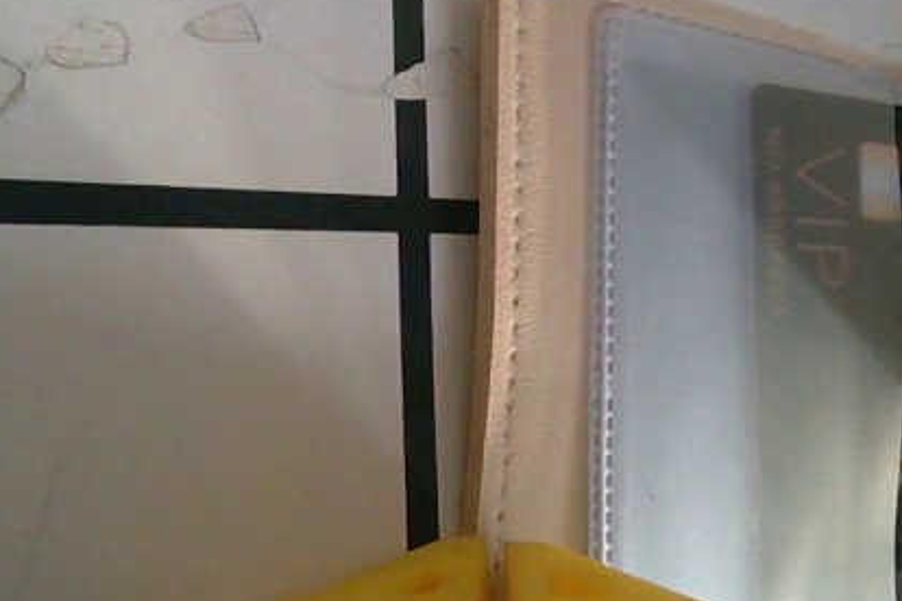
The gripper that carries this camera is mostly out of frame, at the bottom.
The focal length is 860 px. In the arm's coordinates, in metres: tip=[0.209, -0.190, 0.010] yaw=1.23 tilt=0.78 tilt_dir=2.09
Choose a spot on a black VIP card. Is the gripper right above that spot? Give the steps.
Black VIP card: pixel (868, 188)
Where the gripper would land: (474, 574)
Offset right in the image ≈ 0.058 m
Offset up in the image ≈ 0.048 m
Image right, in the arm's axes = (cos(yaw), sin(yaw)) = (cos(1.23), sin(1.23)) = (0.334, 0.942)
Image up, in the arm's axes = (-sin(yaw), cos(yaw)) = (-0.942, 0.334)
Move = offset right × image right + offset up × image up = 0.058 × (0.334, 0.942) + 0.048 × (-0.942, 0.334) = (-0.026, 0.071) m
New position = tip + move = (0.209, -0.190) + (-0.026, 0.071) = (0.183, -0.119) m
Length of the move = √((-0.026)² + 0.071²) = 0.076 m
Lined up (within 0.02 m)? 0.076 ≥ 0.02, so no
